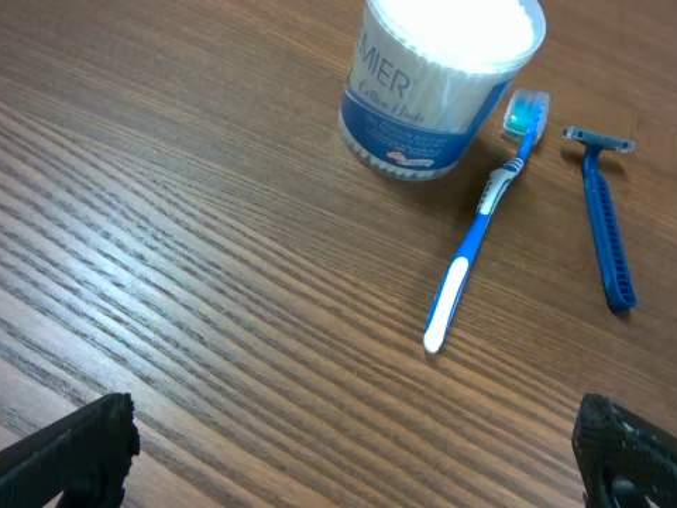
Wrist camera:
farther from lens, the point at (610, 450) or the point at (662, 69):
The point at (662, 69)
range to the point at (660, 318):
234 mm
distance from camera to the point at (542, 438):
193 mm
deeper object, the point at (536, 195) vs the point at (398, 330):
The point at (536, 195)
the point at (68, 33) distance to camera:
255 mm
